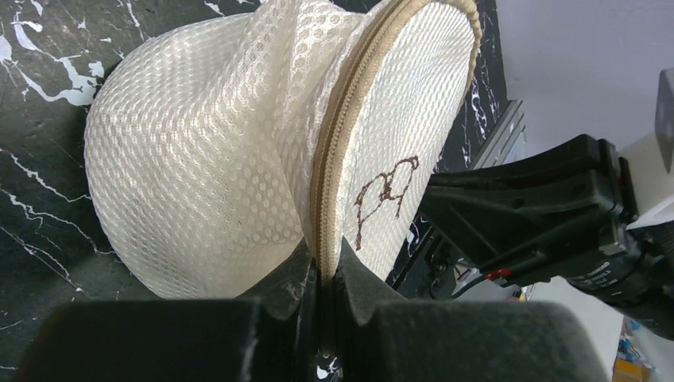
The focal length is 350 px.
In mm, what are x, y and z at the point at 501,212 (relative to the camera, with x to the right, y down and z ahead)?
(110, 11, 219)

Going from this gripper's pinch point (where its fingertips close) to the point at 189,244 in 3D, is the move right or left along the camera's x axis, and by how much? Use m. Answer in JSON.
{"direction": "left", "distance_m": 0.060}

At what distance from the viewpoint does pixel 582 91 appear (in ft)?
1.800

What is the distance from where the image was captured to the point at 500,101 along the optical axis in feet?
1.858

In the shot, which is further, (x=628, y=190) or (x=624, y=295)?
(x=624, y=295)

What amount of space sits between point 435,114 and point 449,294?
419 millimetres

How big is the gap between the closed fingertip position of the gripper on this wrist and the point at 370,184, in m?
0.030

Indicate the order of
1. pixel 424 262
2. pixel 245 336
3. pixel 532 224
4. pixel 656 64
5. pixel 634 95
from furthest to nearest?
pixel 634 95 > pixel 656 64 > pixel 424 262 > pixel 532 224 > pixel 245 336

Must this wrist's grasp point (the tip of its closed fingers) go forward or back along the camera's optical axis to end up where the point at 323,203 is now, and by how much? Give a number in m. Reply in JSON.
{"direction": "back", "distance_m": 0.050}

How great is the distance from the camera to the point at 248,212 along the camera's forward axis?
14.0 centimetres

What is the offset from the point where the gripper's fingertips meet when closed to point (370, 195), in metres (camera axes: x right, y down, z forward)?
(0.020, -0.018, 0.003)

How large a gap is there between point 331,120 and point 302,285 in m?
0.045

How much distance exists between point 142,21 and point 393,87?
0.142 meters

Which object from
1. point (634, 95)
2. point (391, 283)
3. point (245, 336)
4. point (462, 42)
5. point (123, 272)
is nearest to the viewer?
point (245, 336)

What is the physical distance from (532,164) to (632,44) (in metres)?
0.430

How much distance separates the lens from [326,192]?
98 mm

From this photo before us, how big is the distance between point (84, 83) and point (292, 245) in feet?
0.426

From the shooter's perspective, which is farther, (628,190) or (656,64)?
(656,64)

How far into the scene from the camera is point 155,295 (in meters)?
0.201

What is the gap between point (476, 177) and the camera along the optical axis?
0.772 ft

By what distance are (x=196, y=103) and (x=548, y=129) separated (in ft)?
2.212

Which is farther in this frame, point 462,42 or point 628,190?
point 628,190

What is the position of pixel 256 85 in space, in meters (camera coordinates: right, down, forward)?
(-0.028, -0.041, 0.130)

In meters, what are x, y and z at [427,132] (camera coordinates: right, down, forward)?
(0.046, -0.029, 0.163)

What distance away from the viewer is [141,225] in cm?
15.5

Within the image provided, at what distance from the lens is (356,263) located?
102 millimetres

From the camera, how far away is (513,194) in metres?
0.210
